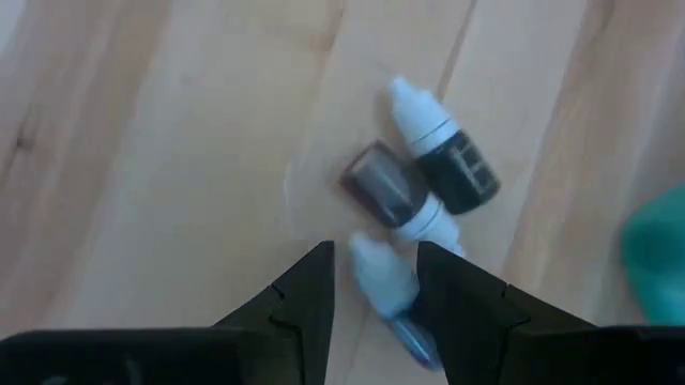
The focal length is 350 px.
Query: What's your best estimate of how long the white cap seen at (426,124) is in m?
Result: around 0.027 m
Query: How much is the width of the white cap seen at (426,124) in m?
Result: around 0.015 m
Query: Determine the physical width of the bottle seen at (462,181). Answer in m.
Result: around 0.017 m
